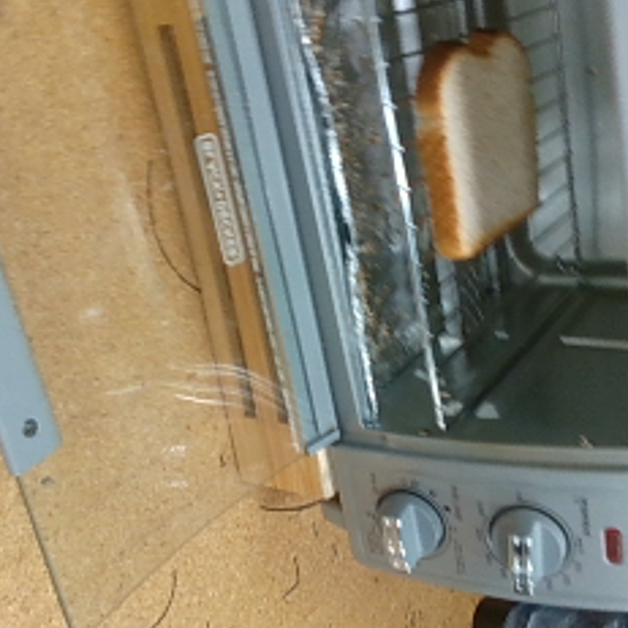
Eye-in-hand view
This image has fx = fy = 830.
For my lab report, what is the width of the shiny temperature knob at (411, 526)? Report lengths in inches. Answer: 1.4 in.
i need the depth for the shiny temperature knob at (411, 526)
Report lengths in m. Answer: 0.422 m.
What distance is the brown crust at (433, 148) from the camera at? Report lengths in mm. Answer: 376 mm.
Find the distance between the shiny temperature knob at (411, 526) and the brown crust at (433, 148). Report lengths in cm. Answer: 18.8 cm.
